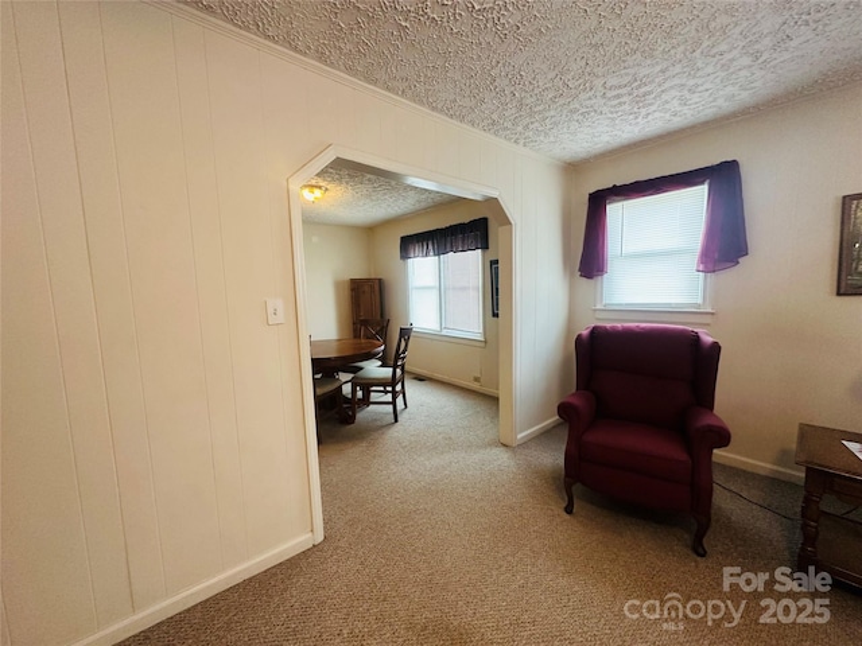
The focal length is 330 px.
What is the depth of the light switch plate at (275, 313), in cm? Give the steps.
Edge pixels: (275, 298), (275, 325)
Physical size ≈ 13.2 cm
Size in the image = 325 - 298 = 27 px
Depth = focal length × physical size / size in the image = 330 × 13.2 / 27 = 161.3 cm
